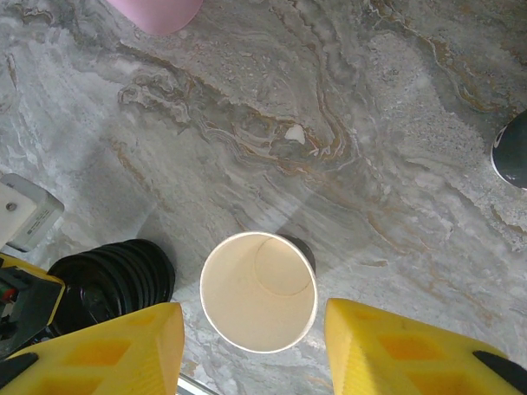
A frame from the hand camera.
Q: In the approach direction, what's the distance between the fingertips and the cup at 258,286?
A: 7.9 inches
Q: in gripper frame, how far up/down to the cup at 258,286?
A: down: 6.5 inches
